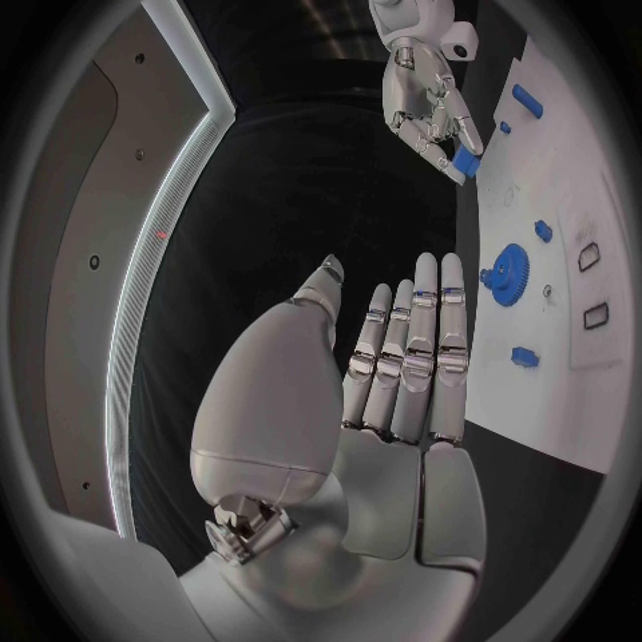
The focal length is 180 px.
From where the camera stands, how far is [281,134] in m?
0.801

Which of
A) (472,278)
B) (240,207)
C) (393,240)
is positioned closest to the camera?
(472,278)

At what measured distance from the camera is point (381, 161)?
1.997ft

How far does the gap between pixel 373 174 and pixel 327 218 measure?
9.54 inches

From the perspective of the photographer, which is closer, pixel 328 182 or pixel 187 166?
pixel 328 182

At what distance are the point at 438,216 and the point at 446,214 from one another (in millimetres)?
42

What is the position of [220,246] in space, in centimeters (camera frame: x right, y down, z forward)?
(-51.1, -30.3, 78.5)

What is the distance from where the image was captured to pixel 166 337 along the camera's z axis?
2.718 ft

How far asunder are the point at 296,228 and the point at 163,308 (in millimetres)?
952

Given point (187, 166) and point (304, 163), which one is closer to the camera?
point (304, 163)

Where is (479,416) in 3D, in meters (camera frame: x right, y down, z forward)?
(0.184, 0.088, 0.159)

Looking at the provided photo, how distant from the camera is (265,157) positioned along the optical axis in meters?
0.802

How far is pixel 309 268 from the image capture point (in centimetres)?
62.8

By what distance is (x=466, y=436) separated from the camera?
0.560 feet

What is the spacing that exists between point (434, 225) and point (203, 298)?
102.8 cm

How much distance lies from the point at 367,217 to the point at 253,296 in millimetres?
481

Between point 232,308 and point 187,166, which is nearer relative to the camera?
point 232,308

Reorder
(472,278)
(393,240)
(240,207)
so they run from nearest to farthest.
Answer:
1. (472,278)
2. (393,240)
3. (240,207)

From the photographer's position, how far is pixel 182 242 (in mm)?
940

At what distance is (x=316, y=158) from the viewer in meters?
0.690

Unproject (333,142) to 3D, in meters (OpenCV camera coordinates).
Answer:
(0.044, -0.666, 0.682)

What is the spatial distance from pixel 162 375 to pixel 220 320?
54.4cm

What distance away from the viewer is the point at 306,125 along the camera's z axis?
75.4 cm
